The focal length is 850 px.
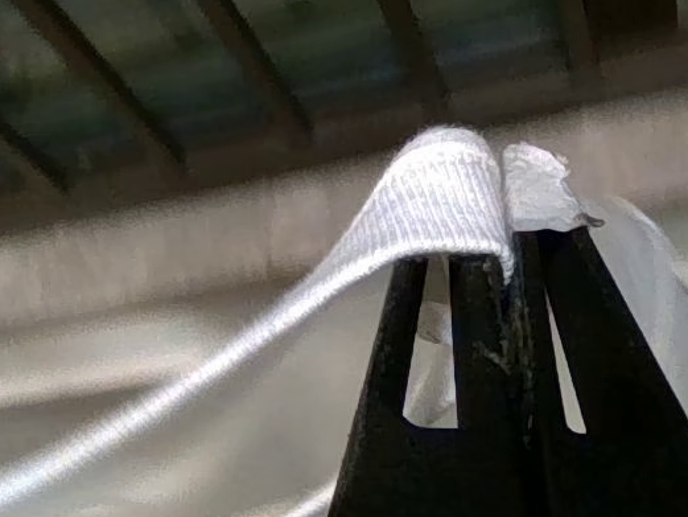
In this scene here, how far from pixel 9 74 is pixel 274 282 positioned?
291mm

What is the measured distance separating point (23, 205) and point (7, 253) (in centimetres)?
7.2

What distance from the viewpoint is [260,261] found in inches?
30.86

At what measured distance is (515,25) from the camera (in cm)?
72.6

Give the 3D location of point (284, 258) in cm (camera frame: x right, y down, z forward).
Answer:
(-5.2, -0.1, 77.6)

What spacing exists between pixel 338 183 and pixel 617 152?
251 millimetres

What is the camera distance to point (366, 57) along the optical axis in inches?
29.04

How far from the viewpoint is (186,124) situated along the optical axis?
0.801m

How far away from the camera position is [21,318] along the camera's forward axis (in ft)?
2.849

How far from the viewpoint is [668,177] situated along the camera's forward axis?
2.183ft

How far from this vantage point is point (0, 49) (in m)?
0.722

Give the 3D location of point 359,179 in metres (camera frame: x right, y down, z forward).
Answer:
(0.015, -0.073, 0.782)

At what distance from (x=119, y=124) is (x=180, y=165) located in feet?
0.227

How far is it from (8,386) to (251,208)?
1.539ft

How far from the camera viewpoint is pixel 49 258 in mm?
882

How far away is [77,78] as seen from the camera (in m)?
0.753

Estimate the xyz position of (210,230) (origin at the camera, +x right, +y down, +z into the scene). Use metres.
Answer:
(-0.125, -0.028, 0.820)
